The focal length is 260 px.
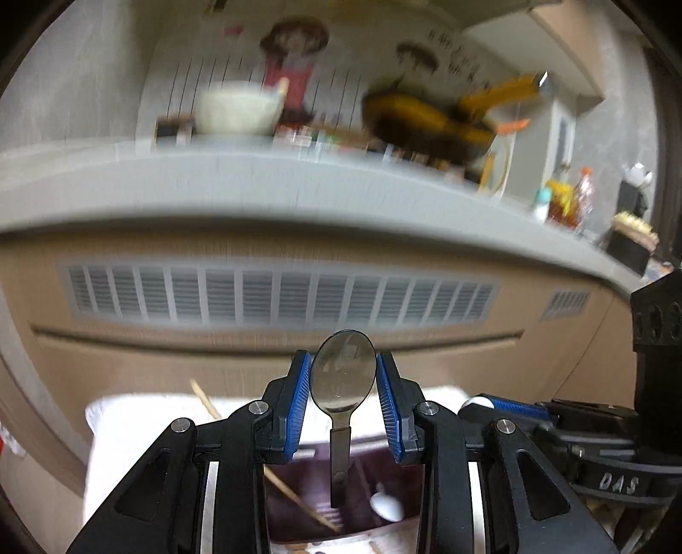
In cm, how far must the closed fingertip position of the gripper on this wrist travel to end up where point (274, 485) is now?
15.1

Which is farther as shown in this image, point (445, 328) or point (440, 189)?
point (445, 328)

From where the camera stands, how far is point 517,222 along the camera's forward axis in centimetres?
26.2

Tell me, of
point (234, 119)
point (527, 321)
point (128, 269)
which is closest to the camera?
point (128, 269)

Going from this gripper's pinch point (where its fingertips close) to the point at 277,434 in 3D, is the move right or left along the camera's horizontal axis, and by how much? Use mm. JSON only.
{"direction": "left", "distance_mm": 20}

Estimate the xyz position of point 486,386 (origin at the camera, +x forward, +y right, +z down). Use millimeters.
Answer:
(483, 319, 216)

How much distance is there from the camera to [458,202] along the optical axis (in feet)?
0.76

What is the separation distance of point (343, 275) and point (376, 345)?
0.11m

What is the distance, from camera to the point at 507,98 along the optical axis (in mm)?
238

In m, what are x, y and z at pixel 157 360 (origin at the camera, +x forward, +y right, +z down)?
(0.262, -0.232, 0.091)

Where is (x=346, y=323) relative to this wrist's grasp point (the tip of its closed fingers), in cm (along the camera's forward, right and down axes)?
(16.7, 0.6, 0.5)

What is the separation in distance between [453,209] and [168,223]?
0.892 ft

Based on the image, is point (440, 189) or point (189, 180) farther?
point (440, 189)

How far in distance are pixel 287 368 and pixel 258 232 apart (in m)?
0.18

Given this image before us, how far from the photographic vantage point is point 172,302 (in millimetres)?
230

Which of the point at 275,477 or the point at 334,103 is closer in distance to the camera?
the point at 275,477

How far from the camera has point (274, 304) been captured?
262 millimetres

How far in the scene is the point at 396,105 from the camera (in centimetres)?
37.2

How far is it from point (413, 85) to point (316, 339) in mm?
846

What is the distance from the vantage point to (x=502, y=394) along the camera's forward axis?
54.0cm

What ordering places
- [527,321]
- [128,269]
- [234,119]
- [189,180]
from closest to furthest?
[189,180], [128,269], [234,119], [527,321]

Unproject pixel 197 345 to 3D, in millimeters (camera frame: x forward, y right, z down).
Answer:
(264, -166, 66)

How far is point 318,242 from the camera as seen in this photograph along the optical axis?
0.24m

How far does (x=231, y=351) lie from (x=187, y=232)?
0.488 feet

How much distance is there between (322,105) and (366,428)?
799 millimetres

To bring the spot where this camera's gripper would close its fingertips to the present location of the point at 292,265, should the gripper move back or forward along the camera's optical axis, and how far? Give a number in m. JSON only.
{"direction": "forward", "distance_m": 0.118}

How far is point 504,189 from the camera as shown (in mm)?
894
